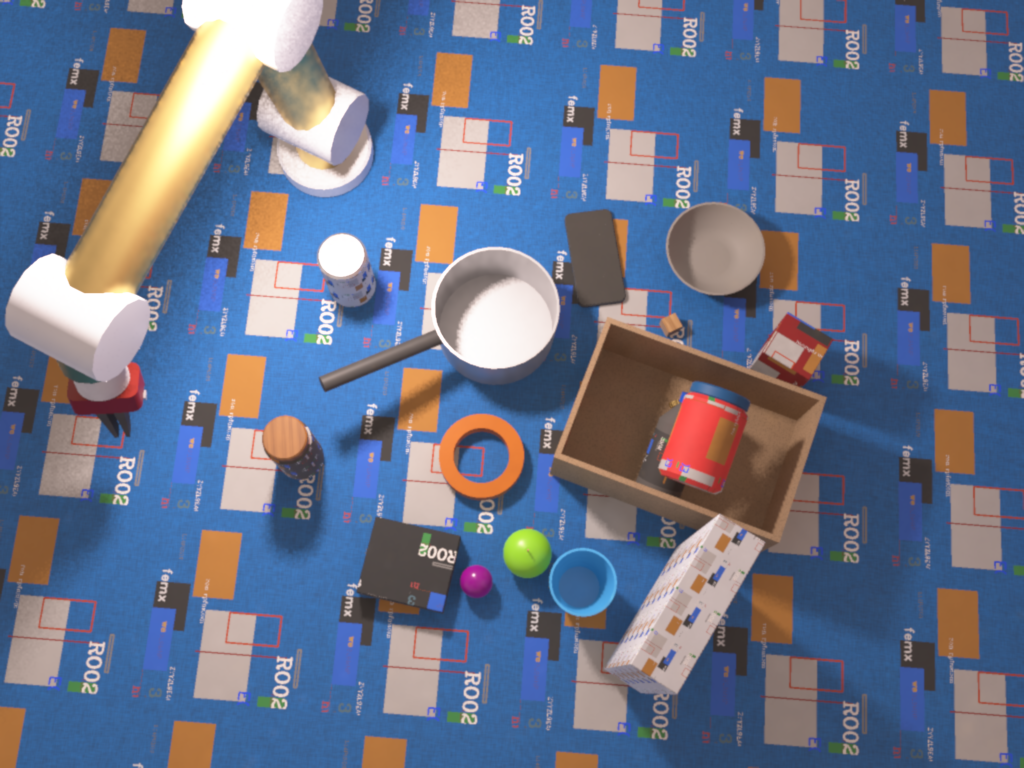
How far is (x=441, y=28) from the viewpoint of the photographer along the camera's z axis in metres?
1.75

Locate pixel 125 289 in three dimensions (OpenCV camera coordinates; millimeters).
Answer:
(-425, -104, 1271)

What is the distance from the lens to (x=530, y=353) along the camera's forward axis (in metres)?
1.62

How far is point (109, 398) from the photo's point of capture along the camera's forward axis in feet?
4.49

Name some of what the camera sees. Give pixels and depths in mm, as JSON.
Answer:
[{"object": "box", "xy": [409, 564], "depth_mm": 1512}, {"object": "cup", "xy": [583, 582], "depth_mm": 1539}]

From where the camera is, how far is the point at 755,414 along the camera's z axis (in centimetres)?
160.1

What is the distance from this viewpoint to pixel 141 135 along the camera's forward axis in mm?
1251

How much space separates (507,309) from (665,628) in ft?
1.89

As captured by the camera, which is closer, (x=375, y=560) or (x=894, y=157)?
(x=375, y=560)

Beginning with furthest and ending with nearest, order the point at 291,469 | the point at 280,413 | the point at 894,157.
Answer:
the point at 894,157
the point at 280,413
the point at 291,469

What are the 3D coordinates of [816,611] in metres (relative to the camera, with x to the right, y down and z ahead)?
(0.405, 0.302, 1.537)

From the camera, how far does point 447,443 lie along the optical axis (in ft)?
5.13

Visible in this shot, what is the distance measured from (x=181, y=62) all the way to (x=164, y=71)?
52.0 centimetres

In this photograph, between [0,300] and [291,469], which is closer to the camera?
[291,469]

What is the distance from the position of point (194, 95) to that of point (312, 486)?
1.849ft

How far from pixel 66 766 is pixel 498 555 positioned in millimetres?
613

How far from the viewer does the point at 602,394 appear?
160.6cm

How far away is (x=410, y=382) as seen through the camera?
161.0 centimetres
